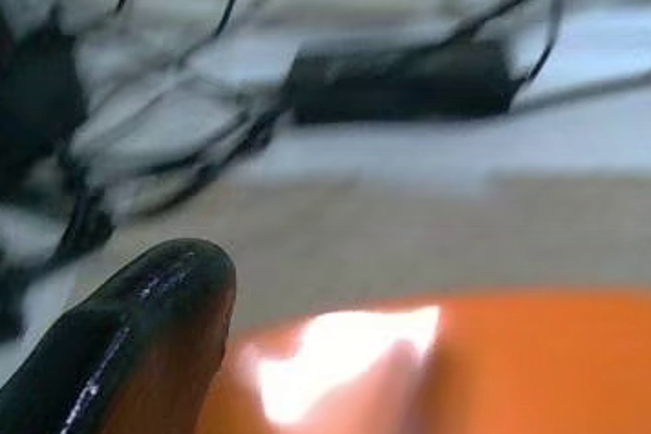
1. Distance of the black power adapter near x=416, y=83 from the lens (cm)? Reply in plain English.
In this image, the depth of the black power adapter near x=416, y=83 is roughly 43.8 centimetres.
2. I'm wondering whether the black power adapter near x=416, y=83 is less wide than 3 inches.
Yes
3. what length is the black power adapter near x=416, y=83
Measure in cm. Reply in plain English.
Along its longest axis, the black power adapter near x=416, y=83 measures 13.9 centimetres.
